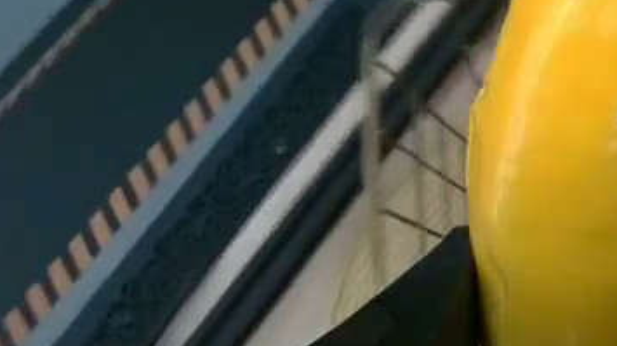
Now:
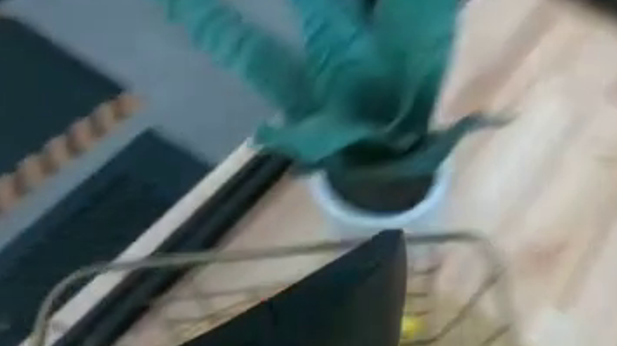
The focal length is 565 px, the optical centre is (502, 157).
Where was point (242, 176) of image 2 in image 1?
out of view
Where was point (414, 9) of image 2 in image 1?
out of view
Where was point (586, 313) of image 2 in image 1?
out of view
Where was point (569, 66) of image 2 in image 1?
out of view
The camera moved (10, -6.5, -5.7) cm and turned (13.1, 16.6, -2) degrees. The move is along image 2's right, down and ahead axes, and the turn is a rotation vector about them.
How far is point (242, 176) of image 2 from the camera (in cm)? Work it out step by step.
In image 1: out of view, so can't triangulate
Estimated depth ≈ 42.5 cm
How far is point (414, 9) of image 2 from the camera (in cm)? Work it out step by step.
In image 1: out of view, so can't triangulate
Estimated depth ≈ 31.7 cm
